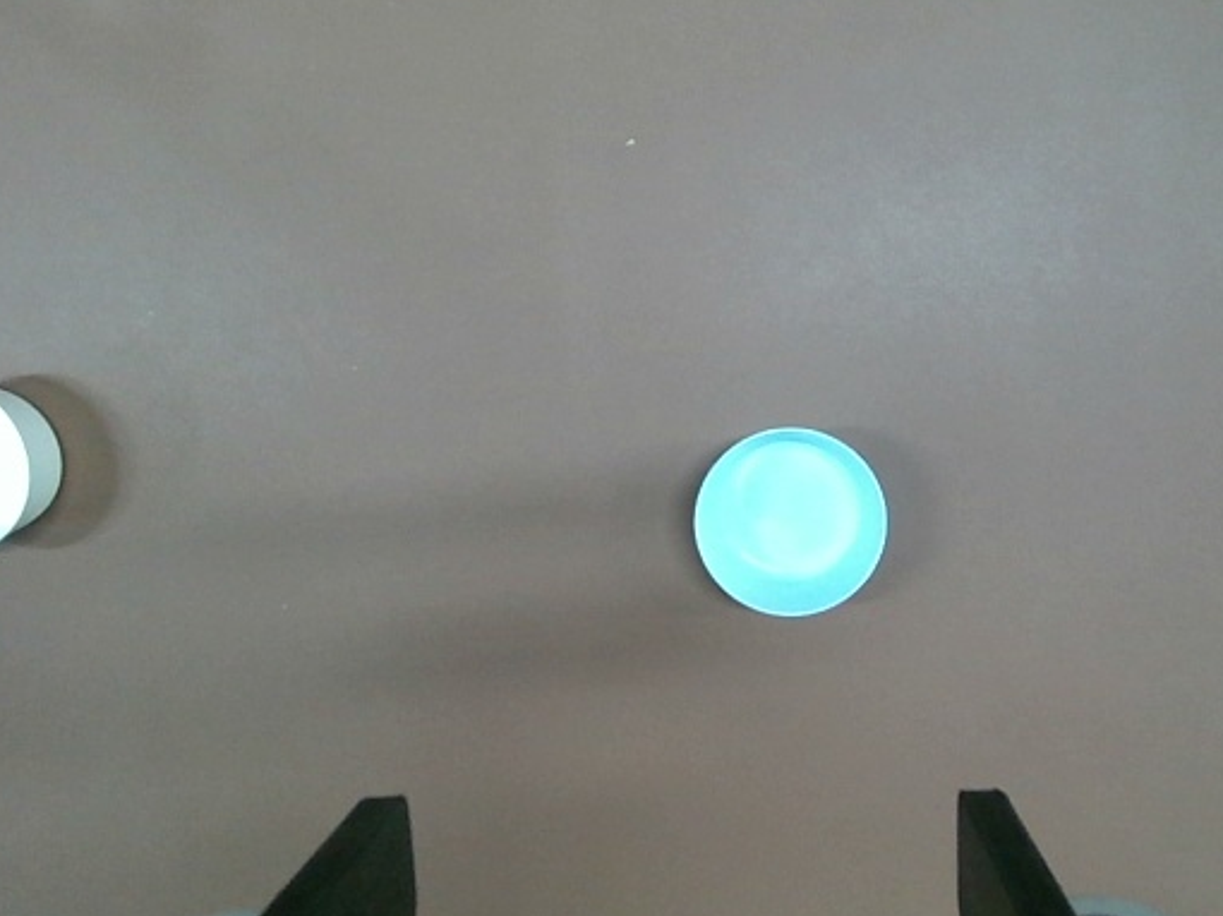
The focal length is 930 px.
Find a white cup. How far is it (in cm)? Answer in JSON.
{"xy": [17, 461], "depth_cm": 59.2}
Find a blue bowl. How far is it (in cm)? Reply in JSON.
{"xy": [792, 526], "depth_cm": 61.8}
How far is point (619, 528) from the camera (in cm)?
63.3
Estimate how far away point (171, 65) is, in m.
0.603
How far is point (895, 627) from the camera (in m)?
0.633
